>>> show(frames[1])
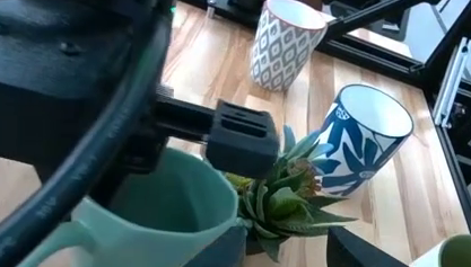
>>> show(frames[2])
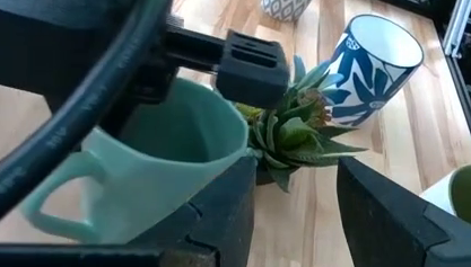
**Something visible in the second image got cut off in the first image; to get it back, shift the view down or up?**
down

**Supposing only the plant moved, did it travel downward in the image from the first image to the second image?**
no

